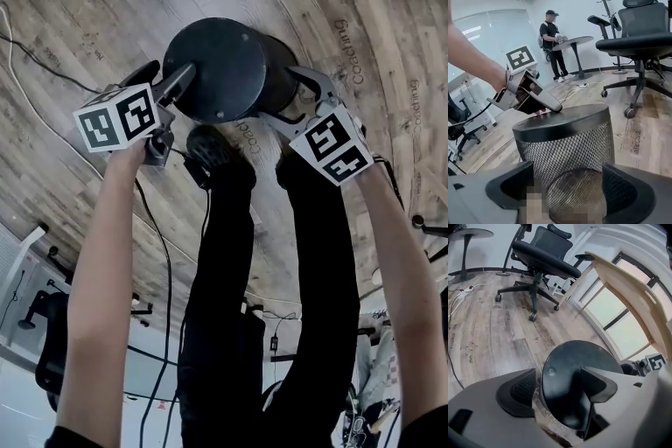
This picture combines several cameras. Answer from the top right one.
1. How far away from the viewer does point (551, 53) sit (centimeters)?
193.9cm
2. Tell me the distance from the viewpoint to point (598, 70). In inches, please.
76.2in
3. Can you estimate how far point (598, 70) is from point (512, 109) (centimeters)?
205.7cm
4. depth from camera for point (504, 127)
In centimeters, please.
97.9cm
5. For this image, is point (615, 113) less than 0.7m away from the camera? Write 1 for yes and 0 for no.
1
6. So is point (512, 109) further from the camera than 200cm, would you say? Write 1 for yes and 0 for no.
0
